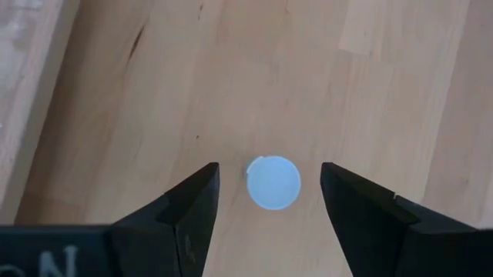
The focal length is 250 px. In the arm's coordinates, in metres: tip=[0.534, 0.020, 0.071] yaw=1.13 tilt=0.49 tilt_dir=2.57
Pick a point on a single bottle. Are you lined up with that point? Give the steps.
Single bottle: at (273, 182)
Where the gripper would land: (266, 178)
Error right in the picture ~ 0.003 m
Error up in the picture ~ -0.002 m
Picture right, in the arm's axes = (cos(yaw), sin(yaw)) = (cos(1.13), sin(1.13)) = (0.427, 0.904)
Picture up, in the arm's axes = (-sin(yaw), cos(yaw)) = (-0.904, 0.427)
Move = error right * picture right + error up * picture up = 0.003 * (0.427, 0.904) + (-0.002) * (-0.904, 0.427) = (0.003, 0.002) m
Goal = tip + move = (0.534, 0.020) + (0.003, 0.002) = (0.537, 0.022) m
Distance to move = sqrt(0.003**2 + 0.002**2) = 0.004 m
Lined up (within 0.02 m)? 0.004 < 0.02, so yes
